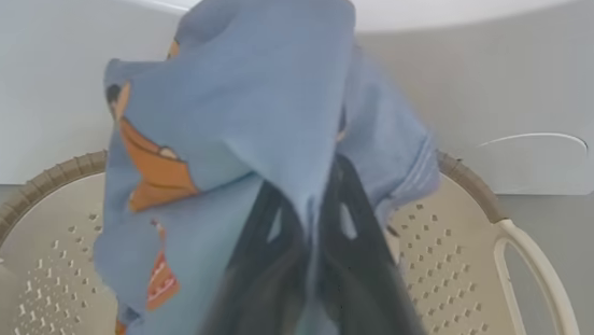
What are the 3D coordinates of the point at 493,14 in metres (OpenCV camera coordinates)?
(0.094, -0.072, 0.238)

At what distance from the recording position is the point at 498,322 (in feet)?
1.013

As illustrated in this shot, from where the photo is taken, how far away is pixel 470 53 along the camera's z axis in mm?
265

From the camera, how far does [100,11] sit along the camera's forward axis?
227 mm

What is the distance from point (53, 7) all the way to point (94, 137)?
12.0 cm

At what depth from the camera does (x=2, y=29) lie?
23.5cm

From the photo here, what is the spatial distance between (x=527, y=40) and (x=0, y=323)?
304 mm

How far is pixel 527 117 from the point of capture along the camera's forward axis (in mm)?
332

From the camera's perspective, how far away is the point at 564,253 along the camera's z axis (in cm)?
43.8

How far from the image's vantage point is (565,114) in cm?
33.3

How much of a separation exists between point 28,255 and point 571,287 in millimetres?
387

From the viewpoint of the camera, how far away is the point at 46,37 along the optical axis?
0.242m

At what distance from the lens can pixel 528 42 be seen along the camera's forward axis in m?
0.258

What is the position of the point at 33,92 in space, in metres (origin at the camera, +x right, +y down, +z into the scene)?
(-0.140, -0.040, 0.284)

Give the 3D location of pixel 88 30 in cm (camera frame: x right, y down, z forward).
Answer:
(-9.5, -6.2, 23.8)
